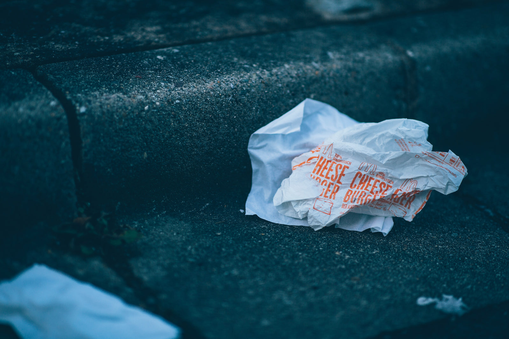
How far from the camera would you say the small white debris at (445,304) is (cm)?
Around 36.2 cm
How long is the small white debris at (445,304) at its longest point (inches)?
Around 1.6 in
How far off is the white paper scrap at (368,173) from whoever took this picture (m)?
Around 0.420 m
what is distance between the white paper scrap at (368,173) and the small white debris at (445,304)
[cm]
Around 12.7 cm
